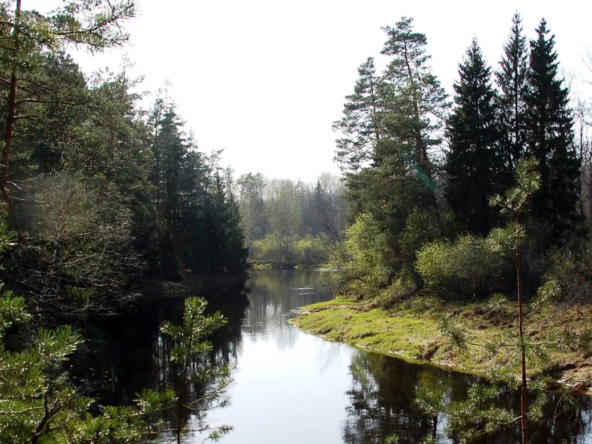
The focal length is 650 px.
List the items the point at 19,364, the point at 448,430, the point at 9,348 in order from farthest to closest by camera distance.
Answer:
the point at 9,348 > the point at 448,430 > the point at 19,364

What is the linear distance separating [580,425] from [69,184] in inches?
523

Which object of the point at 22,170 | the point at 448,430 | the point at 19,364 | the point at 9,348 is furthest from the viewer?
the point at 22,170

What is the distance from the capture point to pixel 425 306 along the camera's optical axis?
26.6 meters

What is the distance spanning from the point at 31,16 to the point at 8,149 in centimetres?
758

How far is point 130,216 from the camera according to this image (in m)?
23.1

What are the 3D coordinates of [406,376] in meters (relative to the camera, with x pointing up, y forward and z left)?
(-4.47, 18.40, -3.20)

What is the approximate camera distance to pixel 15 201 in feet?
39.3

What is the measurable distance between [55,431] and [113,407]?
0.41 meters

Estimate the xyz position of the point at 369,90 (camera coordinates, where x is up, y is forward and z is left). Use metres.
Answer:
(7.31, 36.82, -4.18)

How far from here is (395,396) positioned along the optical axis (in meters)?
16.3

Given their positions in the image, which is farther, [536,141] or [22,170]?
[536,141]

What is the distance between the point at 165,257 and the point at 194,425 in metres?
27.7

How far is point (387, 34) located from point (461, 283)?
43.9ft

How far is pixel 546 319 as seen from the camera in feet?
68.2

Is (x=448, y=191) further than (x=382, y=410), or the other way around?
(x=448, y=191)

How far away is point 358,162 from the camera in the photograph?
1460 inches

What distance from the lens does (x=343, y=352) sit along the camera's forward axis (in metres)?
23.3

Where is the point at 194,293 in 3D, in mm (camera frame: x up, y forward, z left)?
(-4514, 41022, 6244)

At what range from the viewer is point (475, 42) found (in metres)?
30.2

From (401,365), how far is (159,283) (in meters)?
21.5

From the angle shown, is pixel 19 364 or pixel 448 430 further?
pixel 448 430

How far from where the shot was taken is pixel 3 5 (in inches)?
207
